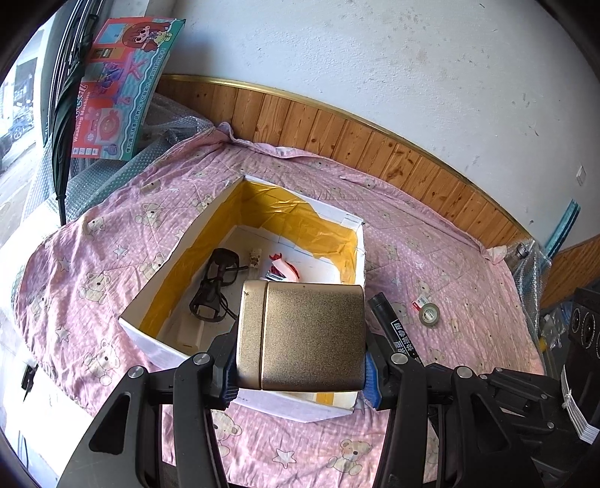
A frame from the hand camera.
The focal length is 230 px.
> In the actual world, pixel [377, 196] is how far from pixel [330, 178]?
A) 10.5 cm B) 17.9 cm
B
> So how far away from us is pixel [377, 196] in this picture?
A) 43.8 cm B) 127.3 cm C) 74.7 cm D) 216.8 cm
C
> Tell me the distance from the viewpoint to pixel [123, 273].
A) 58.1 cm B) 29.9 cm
B
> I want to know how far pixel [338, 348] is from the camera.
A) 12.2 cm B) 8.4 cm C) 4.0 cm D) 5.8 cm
B
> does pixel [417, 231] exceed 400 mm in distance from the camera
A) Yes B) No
A
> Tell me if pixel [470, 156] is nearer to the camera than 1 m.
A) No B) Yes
B
